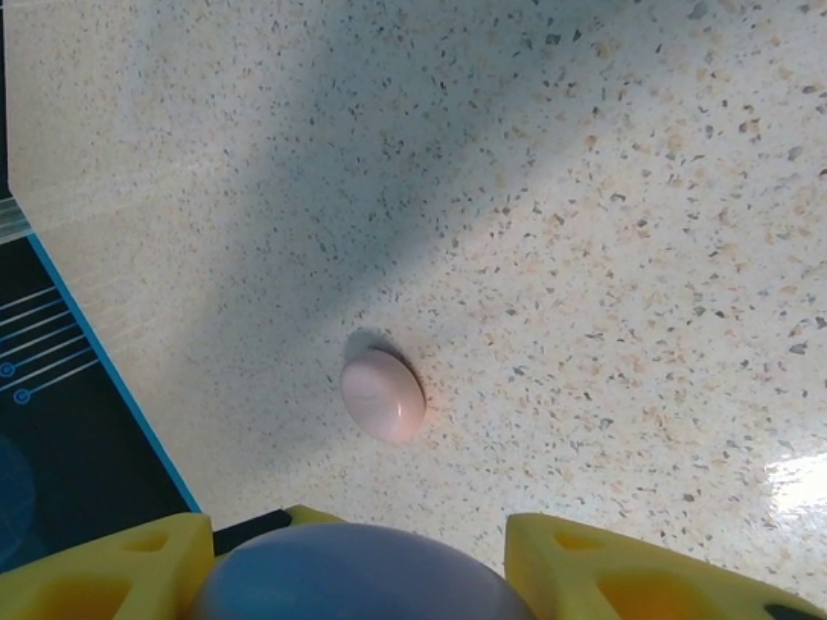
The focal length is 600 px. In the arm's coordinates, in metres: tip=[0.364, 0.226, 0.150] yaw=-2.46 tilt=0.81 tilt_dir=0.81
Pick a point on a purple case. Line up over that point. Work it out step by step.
Purple case: at (358, 607)
Going straight down, the gripper lands at: (701, 261)
Error right in the picture ≈ 0.015 m (measured parallel to the ground, though from here the point appears left of the landing spot)
Error up in the picture ≈ 0.015 m (measured parallel to the ground, though from here the point appears below the landing spot)
Picture right, in the arm's axes = (cos(yaw), sin(yaw)) = (cos(-2.46), sin(-2.46)) = (-0.777, -0.630)
Picture up, in the arm's axes = (-sin(yaw), cos(yaw)) = (0.630, -0.777)
Move = error right × picture right + error up × picture up = 0.015 × (-0.777, -0.630) + 0.015 × (0.630, -0.777) = (-0.002, -0.021) m
Goal = tip + move = (0.364, 0.226) + (-0.002, -0.021) = (0.362, 0.205) m
Distance to move = √((-0.002)² + (-0.021)²) = 0.021 m
Already lined up (within 0.02 m)? 0.021 ≥ 0.02, so no
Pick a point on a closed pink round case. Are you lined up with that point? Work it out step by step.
Closed pink round case: at (381, 392)
Going straight down, the gripper lands at: (701, 261)
Error right in the picture ≈ -0.112 m
Error up in the picture ≈ -0.102 m
Picture right, in the arm's axes = (cos(yaw), sin(yaw)) = (cos(-2.46), sin(-2.46)) = (-0.777, -0.630)
Picture up, in the arm's axes = (-sin(yaw), cos(yaw)) = (0.630, -0.777)
Move = error right × picture right + error up × picture up = -0.112 × (-0.777, -0.630) + (-0.102) × (0.630, -0.777) = (0.023, 0.150) m
Goal = tip + move = (0.364, 0.226) + (0.023, 0.150) = (0.387, 0.376) m
Distance to move = √(0.023² + 0.150²) = 0.152 m
Lined up (within 0.02 m)? 0.152 ≥ 0.02, so no
